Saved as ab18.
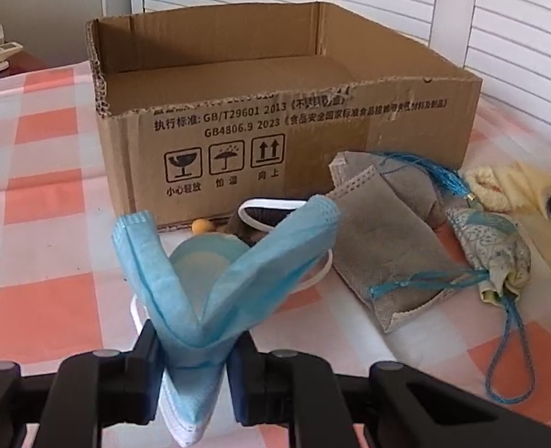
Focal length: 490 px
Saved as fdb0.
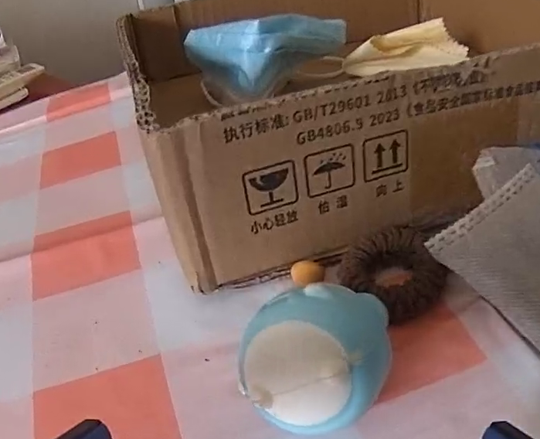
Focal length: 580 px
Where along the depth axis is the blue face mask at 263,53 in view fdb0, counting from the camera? 30.2 cm
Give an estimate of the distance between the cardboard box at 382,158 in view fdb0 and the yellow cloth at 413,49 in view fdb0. 17.0 cm
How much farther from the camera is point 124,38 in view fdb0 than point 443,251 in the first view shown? 7.9 cm
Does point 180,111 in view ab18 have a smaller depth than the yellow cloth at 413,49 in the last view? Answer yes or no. yes
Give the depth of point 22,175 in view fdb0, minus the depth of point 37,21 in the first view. -52.3 cm
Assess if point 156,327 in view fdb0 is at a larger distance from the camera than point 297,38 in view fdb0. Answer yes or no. no
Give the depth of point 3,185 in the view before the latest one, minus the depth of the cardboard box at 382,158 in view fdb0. 7.5 cm
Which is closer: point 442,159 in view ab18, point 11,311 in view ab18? point 11,311 in view ab18
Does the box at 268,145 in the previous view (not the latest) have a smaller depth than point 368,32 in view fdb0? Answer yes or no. yes
